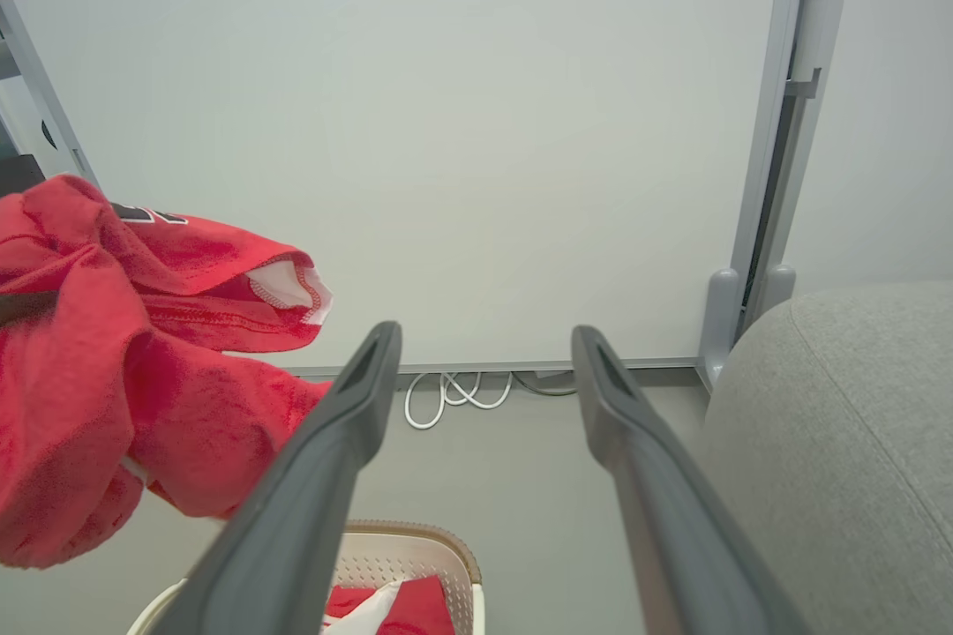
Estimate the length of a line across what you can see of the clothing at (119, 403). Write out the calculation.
Actual span: about 13.1 cm
Endpoints: (82, 552), (168, 214)
Span in pixels = sqrt((168 - 82)^2 + (552 - 214)^2) = 349 px
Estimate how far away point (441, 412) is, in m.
0.786
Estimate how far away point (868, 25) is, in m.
0.455
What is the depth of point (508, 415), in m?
0.764
